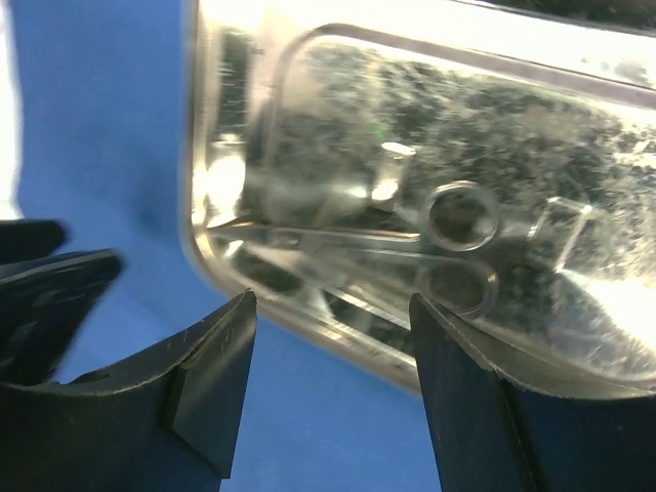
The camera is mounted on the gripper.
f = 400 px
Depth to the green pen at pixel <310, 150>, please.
I can't spot any green pen.
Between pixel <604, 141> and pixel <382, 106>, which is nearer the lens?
pixel <604, 141>
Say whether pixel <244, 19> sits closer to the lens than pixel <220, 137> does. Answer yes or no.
yes
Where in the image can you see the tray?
<220, 164>
